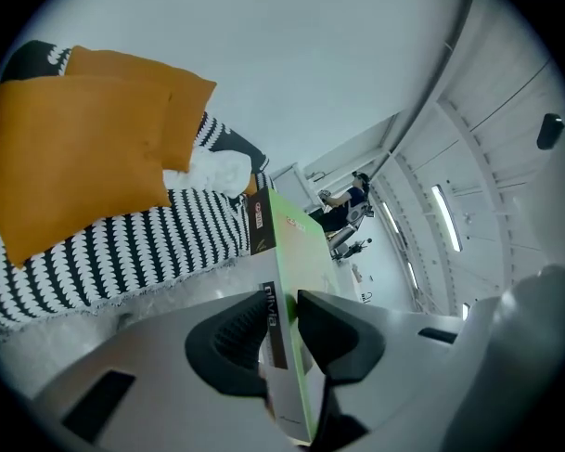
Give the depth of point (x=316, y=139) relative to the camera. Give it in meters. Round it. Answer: approx. 1.27 meters
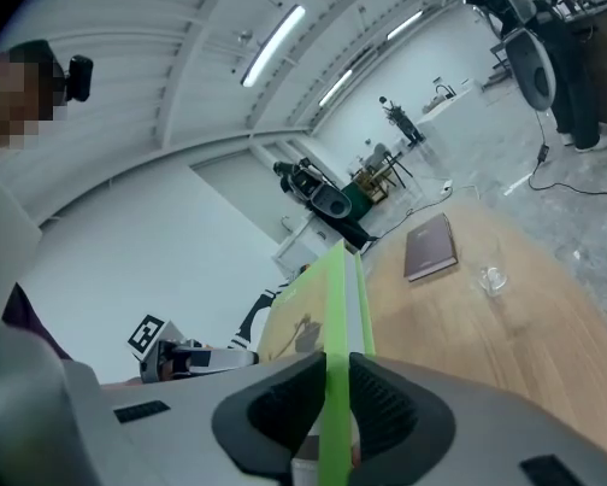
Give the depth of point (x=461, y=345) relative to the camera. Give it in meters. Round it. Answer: approx. 0.23 meters
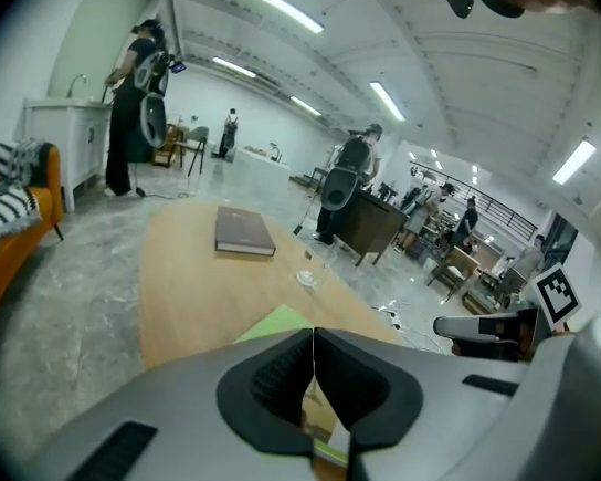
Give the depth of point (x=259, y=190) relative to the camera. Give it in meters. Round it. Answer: approx. 2.95 meters
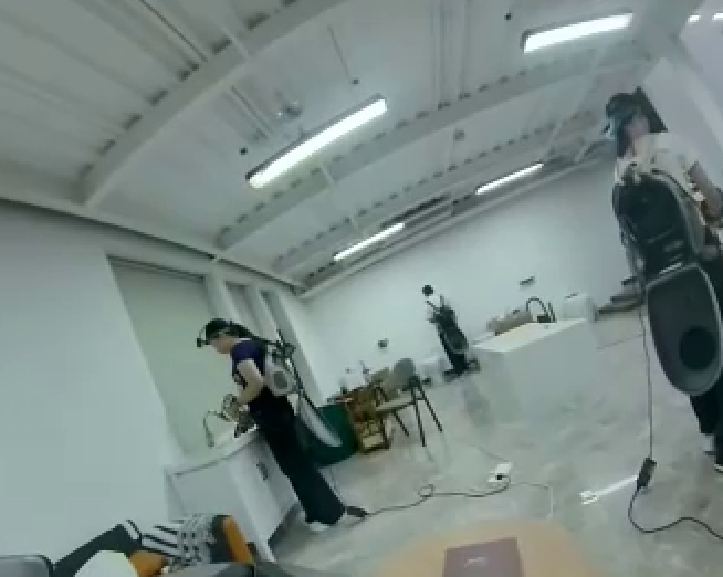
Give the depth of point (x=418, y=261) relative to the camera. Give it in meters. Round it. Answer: approx. 5.90 meters
